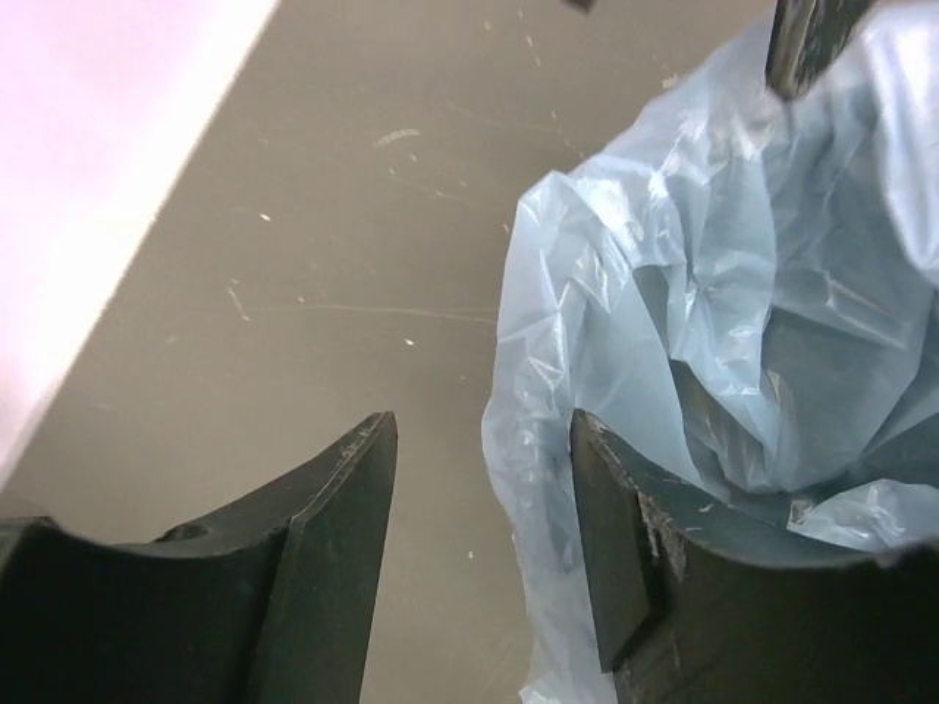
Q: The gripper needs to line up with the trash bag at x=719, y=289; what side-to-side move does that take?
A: 7.8 centimetres right.
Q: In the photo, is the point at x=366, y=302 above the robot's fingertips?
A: Yes.
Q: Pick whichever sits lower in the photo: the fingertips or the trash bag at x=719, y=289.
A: The fingertips.
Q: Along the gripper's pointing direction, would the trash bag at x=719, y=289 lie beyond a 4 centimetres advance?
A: Yes.
